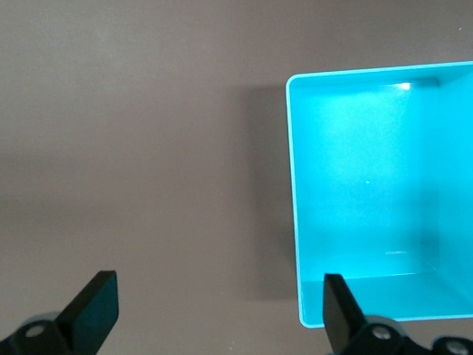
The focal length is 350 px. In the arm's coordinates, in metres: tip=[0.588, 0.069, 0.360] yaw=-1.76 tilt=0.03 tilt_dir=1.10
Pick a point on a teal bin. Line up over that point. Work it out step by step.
Teal bin: at (391, 143)
Going straight down, the gripper lands at: (243, 167)
Gap right in the picture ≈ 0.216 m
Gap up in the picture ≈ 0.034 m
Picture right, in the arm's axes = (cos(yaw), sin(yaw)) = (cos(-1.76), sin(-1.76)) = (-0.188, -0.982)
Picture up, in the arm's axes = (-sin(yaw), cos(yaw)) = (0.982, -0.188)
Move = gap right · picture right + gap up · picture up = 0.216 · (-0.188, -0.982) + 0.034 · (0.982, -0.188) = (-0.007, -0.219) m
New position = tip + move = (0.588, 0.069) + (-0.007, -0.219) = (0.581, -0.150) m
Distance to move = √((-0.007)² + (-0.219)²) = 0.219 m
Lined up to begin with (within 0.02 m)? 0.219 ≥ 0.02, so no
